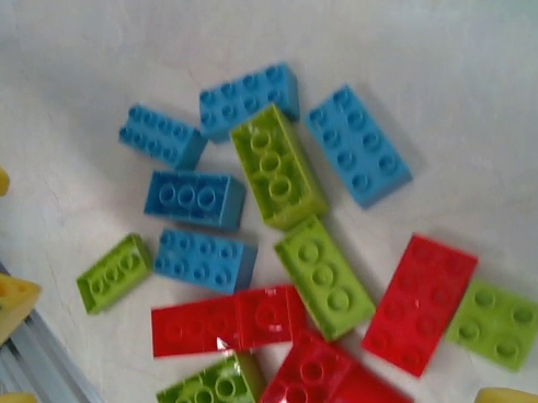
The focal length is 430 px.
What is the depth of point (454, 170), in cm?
22.5
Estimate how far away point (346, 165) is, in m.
0.229
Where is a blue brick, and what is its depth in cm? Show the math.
Pixel: (370, 168)
Edges: (325, 100), (388, 194)
Apparent size = sqrt((388 - 325)**2 + (194 - 100)**2) = 113 px
Actual size ~ 6.5 cm
Depth = focal length * actual size / apparent size = 430 * 6.5 / 113 = 24.7 cm
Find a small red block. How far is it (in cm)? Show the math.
Pixel: (426, 287)
Edges: (391, 361), (446, 247)
Apparent size = sqrt((446 - 391)**2 + (361 - 247)**2) = 127 px
Actual size ~ 6.1 cm
Depth = focal length * actual size / apparent size = 430 * 6.1 / 127 = 20.7 cm
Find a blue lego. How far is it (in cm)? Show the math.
Pixel: (173, 142)
Edges: (153, 157), (171, 118)
Apparent size = sqrt((171 - 153)**2 + (157 - 118)**2) = 43 px
Actual size ~ 3.0 cm
Depth = focal length * actual size / apparent size = 430 * 3.0 / 43 = 30.0 cm
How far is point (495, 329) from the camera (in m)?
0.188
